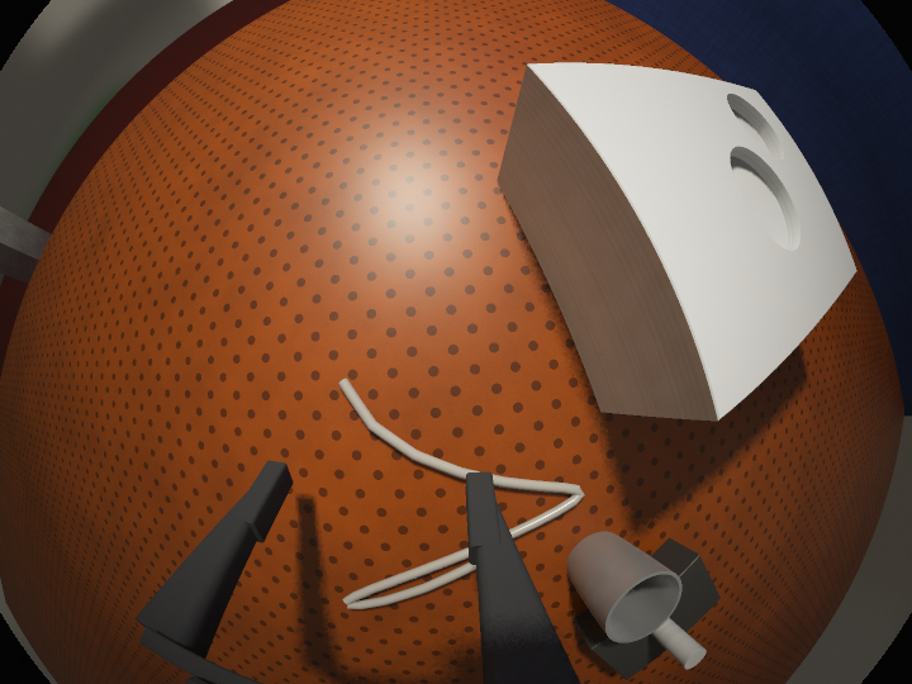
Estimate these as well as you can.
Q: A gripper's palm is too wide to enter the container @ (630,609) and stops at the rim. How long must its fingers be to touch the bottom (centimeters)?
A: 5
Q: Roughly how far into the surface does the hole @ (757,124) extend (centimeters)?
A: 1
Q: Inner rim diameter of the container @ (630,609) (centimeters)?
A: 3
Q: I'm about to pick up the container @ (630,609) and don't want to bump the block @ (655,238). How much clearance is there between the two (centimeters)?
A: 6
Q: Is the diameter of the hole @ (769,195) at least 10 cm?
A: no
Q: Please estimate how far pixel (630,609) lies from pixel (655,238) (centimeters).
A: 15
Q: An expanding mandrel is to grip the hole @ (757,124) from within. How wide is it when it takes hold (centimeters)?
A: 4
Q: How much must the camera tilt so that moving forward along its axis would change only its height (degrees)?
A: 9
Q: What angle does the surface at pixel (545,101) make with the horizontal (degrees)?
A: 90
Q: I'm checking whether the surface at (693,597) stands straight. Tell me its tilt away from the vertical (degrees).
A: 90
